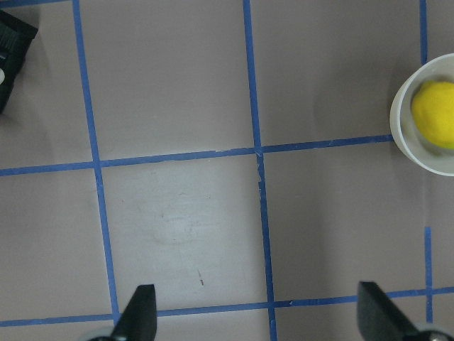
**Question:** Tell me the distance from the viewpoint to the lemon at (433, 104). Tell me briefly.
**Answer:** Somewhere near 424 mm.

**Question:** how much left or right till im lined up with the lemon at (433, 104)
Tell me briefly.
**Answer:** Probably 249 mm right.

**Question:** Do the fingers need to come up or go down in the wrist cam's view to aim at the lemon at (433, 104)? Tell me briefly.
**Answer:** It's up.

